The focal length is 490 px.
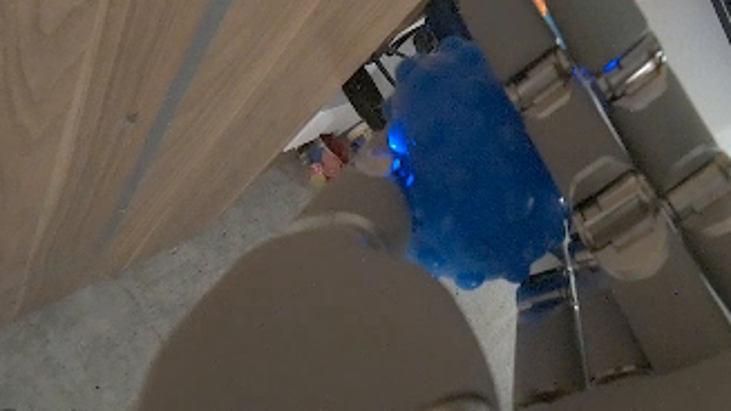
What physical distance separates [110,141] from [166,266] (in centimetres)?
65.1

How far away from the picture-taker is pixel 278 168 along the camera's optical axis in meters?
1.31

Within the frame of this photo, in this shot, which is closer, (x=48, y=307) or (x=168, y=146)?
(x=168, y=146)

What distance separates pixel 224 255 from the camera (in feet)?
3.85

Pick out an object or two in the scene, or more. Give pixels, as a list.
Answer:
- ball (470,166)

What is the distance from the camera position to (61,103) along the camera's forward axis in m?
0.41

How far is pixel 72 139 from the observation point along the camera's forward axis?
1.520 feet

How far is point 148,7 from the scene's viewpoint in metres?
0.35

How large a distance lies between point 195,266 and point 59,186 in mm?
618

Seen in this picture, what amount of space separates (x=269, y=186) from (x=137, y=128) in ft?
2.55

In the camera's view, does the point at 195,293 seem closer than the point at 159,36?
No

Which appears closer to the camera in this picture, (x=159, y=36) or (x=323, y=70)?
(x=159, y=36)

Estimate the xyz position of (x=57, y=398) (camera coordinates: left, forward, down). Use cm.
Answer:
(48.9, 95.2, 30.0)

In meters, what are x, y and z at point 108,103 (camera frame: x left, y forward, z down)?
(0.183, 0.441, -0.067)

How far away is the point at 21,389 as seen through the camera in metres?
0.94

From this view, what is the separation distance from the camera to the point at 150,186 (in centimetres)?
68.5

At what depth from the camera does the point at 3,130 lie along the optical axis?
0.40 meters

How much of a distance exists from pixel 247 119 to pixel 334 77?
11.7 cm
